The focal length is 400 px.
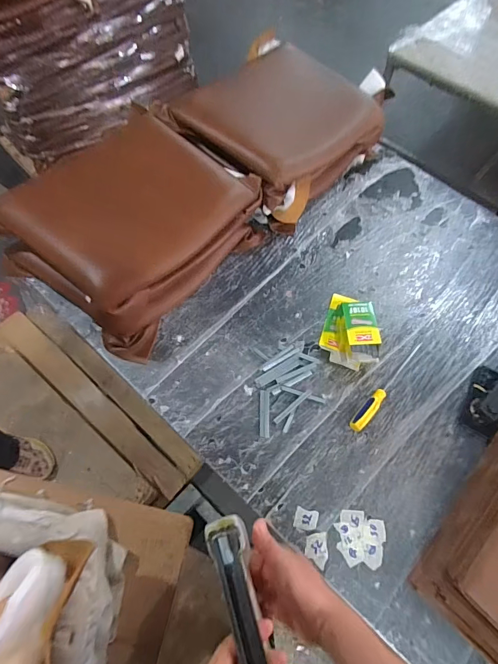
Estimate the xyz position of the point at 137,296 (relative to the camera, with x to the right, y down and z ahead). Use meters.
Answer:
(-0.243, -0.078, 0.862)

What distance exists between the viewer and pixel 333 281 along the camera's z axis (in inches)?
40.73

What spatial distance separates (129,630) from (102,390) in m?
1.178

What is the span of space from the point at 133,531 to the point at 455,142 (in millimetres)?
2251

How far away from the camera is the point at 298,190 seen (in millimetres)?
1033

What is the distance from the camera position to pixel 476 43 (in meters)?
1.778

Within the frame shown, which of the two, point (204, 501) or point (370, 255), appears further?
point (204, 501)

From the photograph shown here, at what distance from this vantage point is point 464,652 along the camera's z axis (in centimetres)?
69.9

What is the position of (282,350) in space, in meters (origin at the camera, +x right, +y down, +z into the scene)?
(0.079, 0.044, 0.943)

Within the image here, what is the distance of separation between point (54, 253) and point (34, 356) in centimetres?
85.4

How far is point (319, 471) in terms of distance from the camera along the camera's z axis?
835 millimetres

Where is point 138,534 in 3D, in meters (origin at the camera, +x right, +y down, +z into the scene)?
(-0.144, 0.262, 0.513)

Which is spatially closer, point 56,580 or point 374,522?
point 56,580

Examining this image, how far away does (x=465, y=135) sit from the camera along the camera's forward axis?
1953 millimetres

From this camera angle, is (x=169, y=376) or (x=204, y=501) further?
(x=204, y=501)

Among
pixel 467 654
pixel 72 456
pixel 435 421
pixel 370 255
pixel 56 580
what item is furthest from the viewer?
pixel 72 456

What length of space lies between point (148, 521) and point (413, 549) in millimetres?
549

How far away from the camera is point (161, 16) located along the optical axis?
1.853 m

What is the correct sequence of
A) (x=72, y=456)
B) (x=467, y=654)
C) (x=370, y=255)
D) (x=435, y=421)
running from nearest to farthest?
(x=467, y=654) → (x=435, y=421) → (x=370, y=255) → (x=72, y=456)

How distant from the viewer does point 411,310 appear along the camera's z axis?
1001 millimetres

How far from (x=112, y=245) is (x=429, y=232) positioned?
2.800 ft

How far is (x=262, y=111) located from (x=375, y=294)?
584mm

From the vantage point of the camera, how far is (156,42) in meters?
1.936
